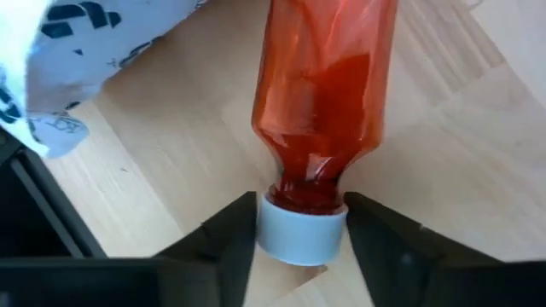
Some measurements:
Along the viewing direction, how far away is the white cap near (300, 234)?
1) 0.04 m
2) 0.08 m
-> 2
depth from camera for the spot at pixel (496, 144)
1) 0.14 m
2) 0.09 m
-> 2
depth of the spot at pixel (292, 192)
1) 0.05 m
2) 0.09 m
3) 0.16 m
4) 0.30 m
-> 2
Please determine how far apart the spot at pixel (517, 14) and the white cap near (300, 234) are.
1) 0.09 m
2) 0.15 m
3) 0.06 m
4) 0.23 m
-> 1
